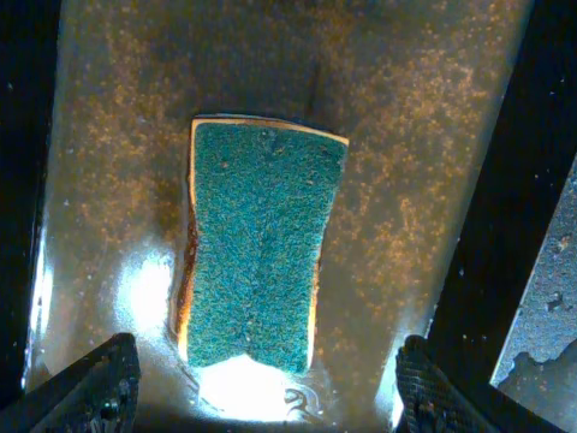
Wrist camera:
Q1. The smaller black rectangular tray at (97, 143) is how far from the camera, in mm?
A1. 145 millimeters

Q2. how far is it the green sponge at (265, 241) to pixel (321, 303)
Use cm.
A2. 5.6 centimeters

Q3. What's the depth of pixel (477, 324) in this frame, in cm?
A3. 15.8 centimeters

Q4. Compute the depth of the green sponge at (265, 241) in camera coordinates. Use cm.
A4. 13.3 centimeters

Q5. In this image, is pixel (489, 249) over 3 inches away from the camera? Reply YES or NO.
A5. YES

